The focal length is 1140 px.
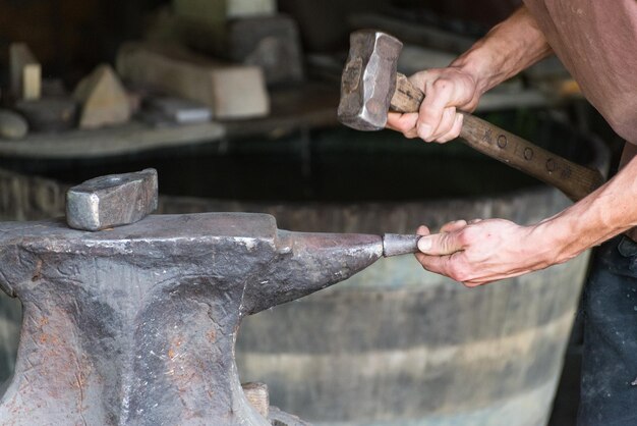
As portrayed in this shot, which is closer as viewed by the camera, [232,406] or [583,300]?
[232,406]

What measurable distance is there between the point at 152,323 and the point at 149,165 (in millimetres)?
2132

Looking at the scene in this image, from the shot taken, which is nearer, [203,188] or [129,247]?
[129,247]

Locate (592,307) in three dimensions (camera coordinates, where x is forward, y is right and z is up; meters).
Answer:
(2.17, 0.52, -0.18)

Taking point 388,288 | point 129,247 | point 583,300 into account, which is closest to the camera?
point 129,247

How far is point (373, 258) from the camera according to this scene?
1713 mm

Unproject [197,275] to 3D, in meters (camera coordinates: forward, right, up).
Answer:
(1.63, -0.17, -0.09)

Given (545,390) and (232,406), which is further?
(545,390)

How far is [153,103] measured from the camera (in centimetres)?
393

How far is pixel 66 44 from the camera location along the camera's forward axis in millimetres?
5965

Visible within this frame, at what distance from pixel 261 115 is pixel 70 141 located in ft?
2.32

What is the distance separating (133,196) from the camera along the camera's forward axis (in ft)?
5.38

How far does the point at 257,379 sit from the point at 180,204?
0.51 meters

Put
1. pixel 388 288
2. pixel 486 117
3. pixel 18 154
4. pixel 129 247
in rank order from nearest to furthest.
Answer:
1. pixel 129 247
2. pixel 388 288
3. pixel 18 154
4. pixel 486 117

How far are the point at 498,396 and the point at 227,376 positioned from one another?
1565 mm

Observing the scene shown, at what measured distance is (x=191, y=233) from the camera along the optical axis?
1.62 meters

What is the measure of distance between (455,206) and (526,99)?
4.90 ft

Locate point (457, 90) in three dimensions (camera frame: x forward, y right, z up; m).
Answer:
(2.05, 0.25, 0.22)

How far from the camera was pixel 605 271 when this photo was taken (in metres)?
2.15

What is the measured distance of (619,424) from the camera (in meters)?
2.12

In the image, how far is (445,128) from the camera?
2016 millimetres

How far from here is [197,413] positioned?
66.0 inches

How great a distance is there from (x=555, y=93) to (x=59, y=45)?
2.87 metres
